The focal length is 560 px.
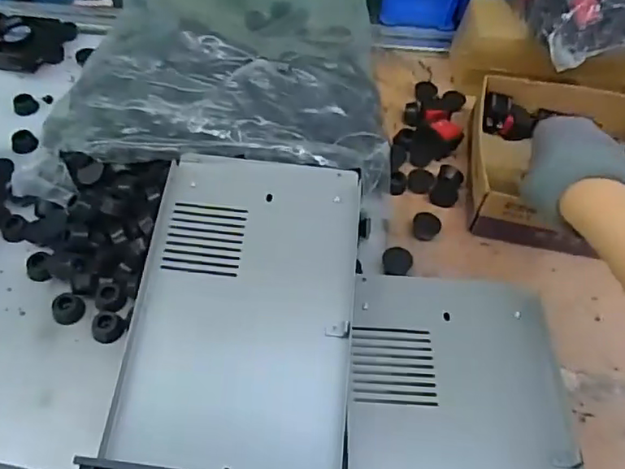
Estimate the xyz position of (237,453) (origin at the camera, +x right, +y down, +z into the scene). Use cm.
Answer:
(-5.1, 14.6, 37.8)

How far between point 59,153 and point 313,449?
1.039 ft

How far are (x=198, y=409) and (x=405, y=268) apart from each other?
0.204 metres

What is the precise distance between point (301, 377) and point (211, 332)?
0.073 m

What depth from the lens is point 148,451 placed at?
1.189 ft

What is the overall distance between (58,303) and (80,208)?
0.260ft

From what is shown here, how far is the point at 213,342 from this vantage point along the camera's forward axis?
407 millimetres

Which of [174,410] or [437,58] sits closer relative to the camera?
[174,410]

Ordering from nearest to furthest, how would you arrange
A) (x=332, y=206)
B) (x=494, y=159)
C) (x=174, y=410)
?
(x=174, y=410) → (x=332, y=206) → (x=494, y=159)

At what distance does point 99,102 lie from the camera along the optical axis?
49.6cm

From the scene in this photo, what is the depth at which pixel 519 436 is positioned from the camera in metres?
0.395

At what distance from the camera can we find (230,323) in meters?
0.416

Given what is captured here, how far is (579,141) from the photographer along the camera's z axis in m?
0.428

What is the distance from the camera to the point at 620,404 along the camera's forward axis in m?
0.433

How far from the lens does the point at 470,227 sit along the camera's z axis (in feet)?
1.682

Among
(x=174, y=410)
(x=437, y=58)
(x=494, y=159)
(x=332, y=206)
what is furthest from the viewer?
(x=437, y=58)

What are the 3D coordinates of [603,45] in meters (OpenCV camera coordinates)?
(0.274, -0.179, 0.542)

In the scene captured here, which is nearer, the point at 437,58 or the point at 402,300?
the point at 402,300

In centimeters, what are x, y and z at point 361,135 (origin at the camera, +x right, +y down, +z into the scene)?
(4.3, -8.9, 50.5)

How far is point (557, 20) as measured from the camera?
1.724 feet

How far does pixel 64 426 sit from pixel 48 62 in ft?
1.319

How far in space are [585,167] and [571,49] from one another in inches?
6.75

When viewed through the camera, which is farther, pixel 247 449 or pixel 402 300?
pixel 402 300
